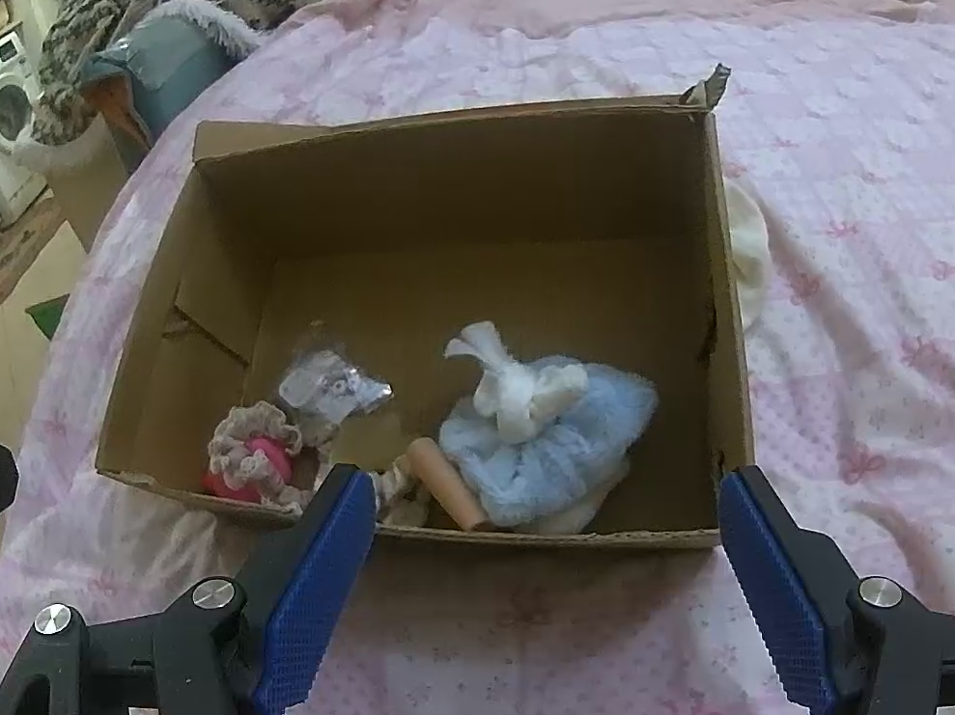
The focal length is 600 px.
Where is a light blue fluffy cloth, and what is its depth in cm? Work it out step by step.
Pixel: (520, 482)
Endpoints: (459, 470), (651, 418)
Span in the image = √((651 - 459)² + (470 - 418)²) = 199 px
Actual span ≈ 8.5 cm
Depth = focal length × actual span / span in the image = 600 × 8.5 / 199 = 25.6 cm
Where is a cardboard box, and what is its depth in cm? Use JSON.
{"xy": [575, 226], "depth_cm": 33.4}
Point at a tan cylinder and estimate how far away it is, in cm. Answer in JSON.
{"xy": [430, 465], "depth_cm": 25.6}
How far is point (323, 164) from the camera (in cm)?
29.2
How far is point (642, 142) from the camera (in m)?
0.269
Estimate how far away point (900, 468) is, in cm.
27.5
